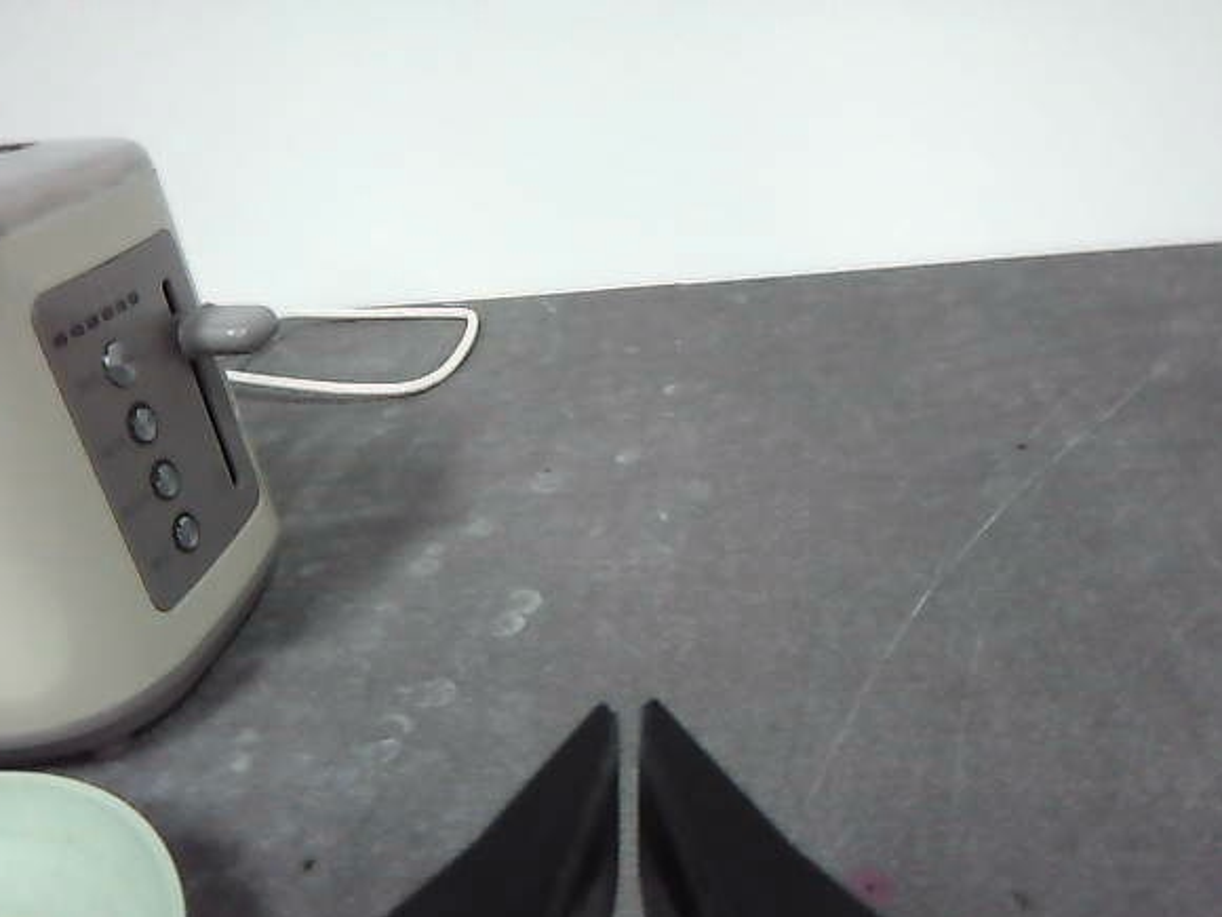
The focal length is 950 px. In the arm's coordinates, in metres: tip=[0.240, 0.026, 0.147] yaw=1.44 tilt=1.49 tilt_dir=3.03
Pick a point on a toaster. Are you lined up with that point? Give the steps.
Toaster: at (108, 525)
Where the gripper would land if lowered vertically: below the picture
Gap right in the picture ≈ -0.172 m
Gap up in the picture ≈ 0.172 m
Picture right, in the arm's axes = (cos(yaw), sin(yaw)) = (cos(1.44), sin(1.44)) = (0.130, 0.991)
Picture up, in the arm's axes = (-sin(yaw), cos(yaw)) = (-0.991, 0.130)
Move = gap right × picture right + gap up × picture up = -0.172 × (0.130, 0.991) + 0.172 × (-0.991, 0.130) = (-0.193, -0.148) m
New position = tip + move = (0.240, 0.026) + (-0.193, -0.148) = (0.047, -0.122) m
Length of the move = √((-0.193)² + (-0.148)²) = 0.243 m
Lined up (within 0.02 m)? 0.243 ≥ 0.02, so no
